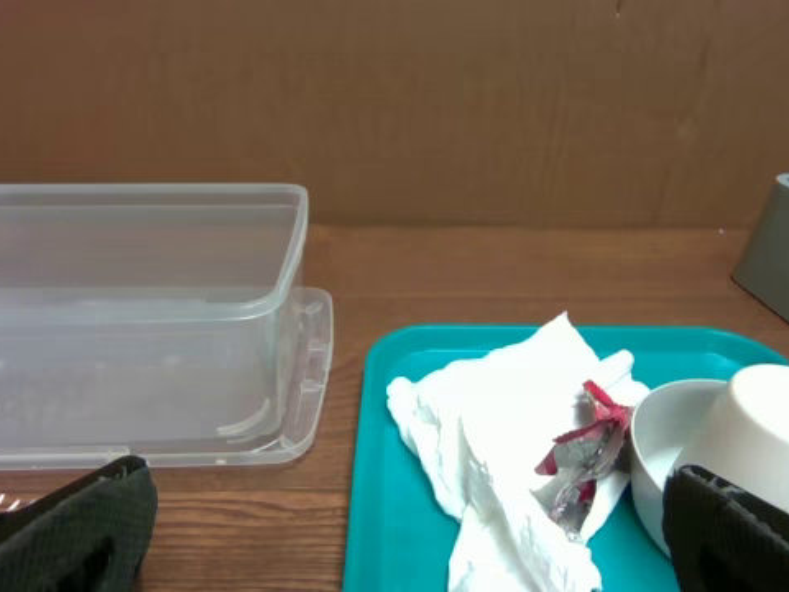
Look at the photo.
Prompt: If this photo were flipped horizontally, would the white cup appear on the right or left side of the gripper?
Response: left

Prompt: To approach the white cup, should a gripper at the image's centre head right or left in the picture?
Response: right

